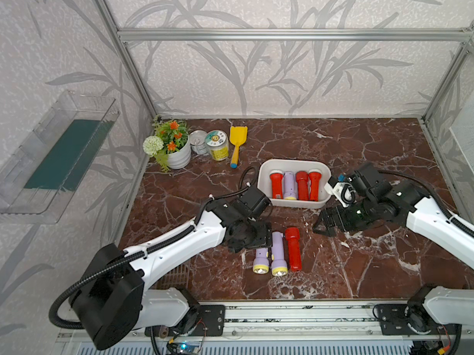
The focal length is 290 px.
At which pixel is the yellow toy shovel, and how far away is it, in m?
(238, 134), 1.161 m
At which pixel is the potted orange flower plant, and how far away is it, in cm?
(170, 145), 96.9 cm
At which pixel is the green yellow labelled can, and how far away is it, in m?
(217, 141), 1.044 m
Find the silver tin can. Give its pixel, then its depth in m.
(200, 144), 1.071 m
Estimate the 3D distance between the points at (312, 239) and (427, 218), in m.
0.451
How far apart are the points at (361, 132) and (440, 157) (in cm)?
33.2
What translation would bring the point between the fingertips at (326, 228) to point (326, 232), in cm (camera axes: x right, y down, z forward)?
-1.2, -1.7, -8.7
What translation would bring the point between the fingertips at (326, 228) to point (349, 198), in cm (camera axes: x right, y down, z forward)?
4.8, -9.1, -5.8
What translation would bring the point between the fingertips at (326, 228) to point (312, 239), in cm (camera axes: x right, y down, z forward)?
-2.3, 7.3, 13.0
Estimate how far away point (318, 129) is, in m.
1.196
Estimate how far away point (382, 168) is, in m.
1.073
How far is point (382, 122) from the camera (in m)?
1.224
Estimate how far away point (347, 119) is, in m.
1.236
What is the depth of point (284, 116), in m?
1.256
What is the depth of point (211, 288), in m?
0.808
